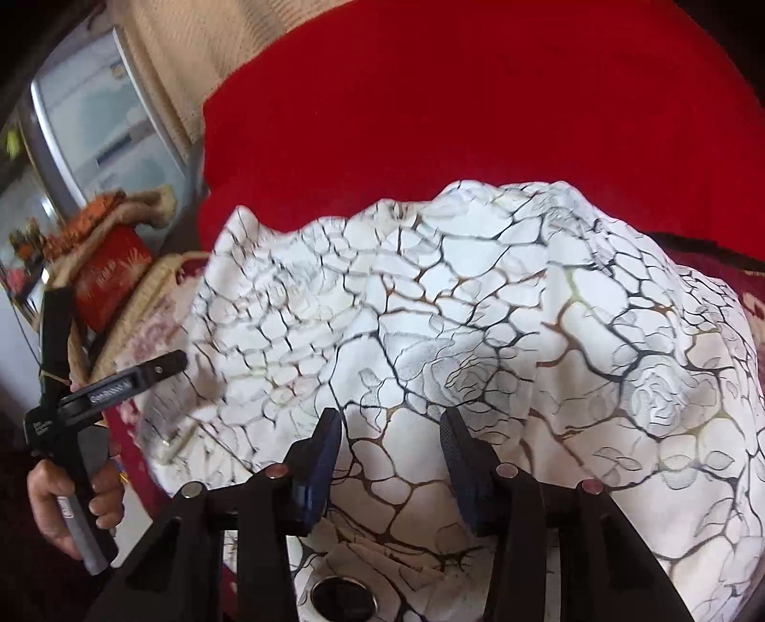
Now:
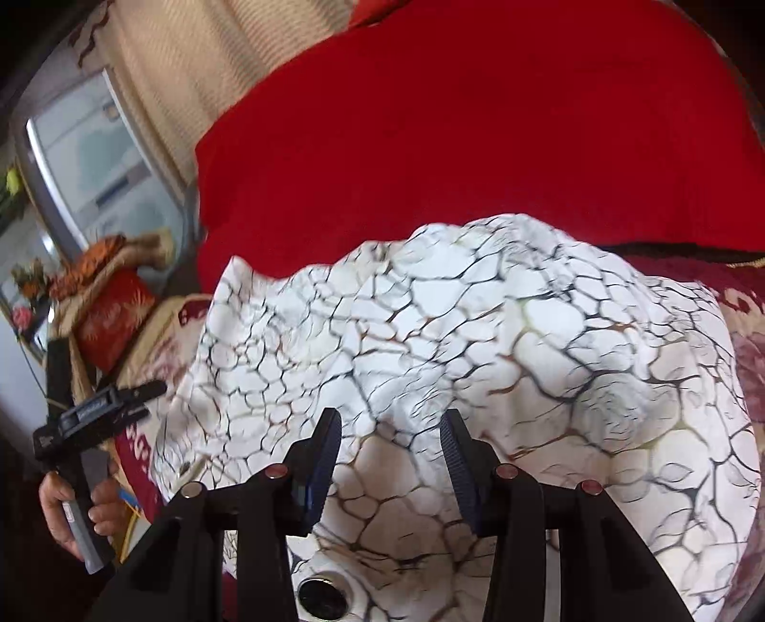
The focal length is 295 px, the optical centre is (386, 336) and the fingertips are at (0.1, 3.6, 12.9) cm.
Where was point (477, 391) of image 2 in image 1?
[523, 362]
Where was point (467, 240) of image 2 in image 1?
[503, 202]
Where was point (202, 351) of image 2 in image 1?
[199, 305]
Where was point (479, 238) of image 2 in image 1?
[515, 201]
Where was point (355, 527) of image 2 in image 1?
[385, 514]
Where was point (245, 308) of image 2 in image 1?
[248, 261]
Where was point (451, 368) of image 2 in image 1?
[494, 334]
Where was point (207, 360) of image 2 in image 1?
[204, 316]
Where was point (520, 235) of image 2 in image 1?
[563, 202]
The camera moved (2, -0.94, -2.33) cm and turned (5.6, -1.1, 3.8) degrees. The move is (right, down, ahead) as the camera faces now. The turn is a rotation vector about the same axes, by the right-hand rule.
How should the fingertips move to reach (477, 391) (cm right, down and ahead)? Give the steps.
In image 1: (523, 362)
Lens distortion: too large to triangulate
Depth by eye ≈ 15.2 cm
Right of the camera ≈ 4.9 cm
Down from the camera ≈ 3.0 cm
From the fingertips = (right, down, depth) - fingertips = (4.9, 3.0, 15.2) - (0.1, 3.6, 12.9) = (4.8, -0.6, 2.3) cm
Between the fingers? no
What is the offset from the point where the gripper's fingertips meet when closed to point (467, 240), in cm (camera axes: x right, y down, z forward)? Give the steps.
In image 1: (503, 202)
Lens distortion: too large to triangulate
Depth by eye ≈ 21.5 cm
Right of the camera ≈ 6.3 cm
Down from the camera ≈ -7.4 cm
From the fingertips = (right, down, depth) - fingertips = (6.3, -7.4, 21.5) - (0.1, 3.6, 12.9) = (6.2, -11.0, 8.6) cm
Between the fingers? no
